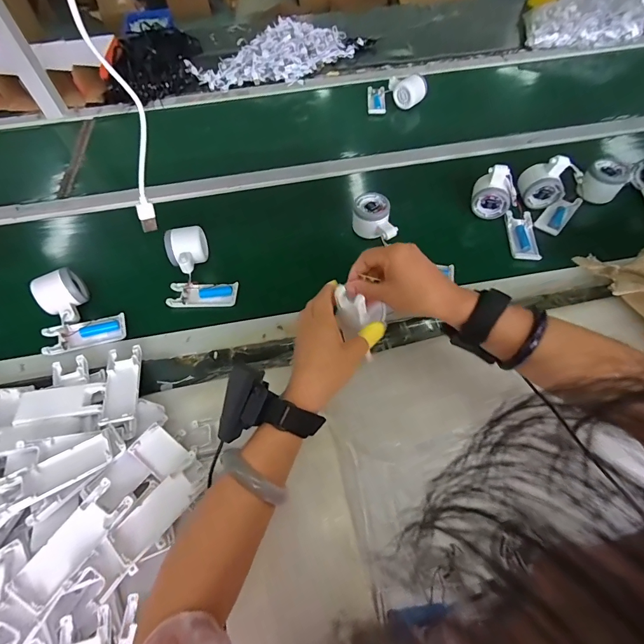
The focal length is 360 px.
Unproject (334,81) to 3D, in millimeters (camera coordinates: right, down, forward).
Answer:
(27, -600, 875)

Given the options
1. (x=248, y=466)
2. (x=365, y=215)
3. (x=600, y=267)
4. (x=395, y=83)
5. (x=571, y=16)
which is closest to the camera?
(x=248, y=466)

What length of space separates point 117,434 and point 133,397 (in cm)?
5.0

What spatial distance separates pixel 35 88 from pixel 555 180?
3.492ft

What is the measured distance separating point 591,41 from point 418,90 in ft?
1.67

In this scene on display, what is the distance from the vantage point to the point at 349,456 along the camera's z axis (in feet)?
1.40

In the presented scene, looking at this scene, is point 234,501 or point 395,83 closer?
point 234,501

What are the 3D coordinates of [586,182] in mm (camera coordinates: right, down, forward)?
(437, -233, 601)

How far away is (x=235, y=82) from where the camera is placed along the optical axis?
87.7 cm

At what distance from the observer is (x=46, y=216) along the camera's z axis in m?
0.65

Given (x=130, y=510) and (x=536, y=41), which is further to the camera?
(x=536, y=41)

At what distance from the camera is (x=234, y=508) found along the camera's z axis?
33.3cm

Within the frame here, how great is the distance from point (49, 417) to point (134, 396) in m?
0.10

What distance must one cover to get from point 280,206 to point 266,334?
44.3cm

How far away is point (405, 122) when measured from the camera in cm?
83.5

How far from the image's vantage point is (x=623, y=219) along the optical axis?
0.62 metres

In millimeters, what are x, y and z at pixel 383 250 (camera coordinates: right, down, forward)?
(65, -79, 391)

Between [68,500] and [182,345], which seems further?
[182,345]

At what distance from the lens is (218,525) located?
323 mm

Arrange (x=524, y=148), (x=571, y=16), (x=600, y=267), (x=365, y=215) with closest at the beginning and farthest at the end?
(x=600, y=267), (x=365, y=215), (x=524, y=148), (x=571, y=16)

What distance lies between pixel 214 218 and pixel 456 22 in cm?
97.7

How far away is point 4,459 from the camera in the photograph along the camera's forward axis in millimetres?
405

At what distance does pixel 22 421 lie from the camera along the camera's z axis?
422 millimetres
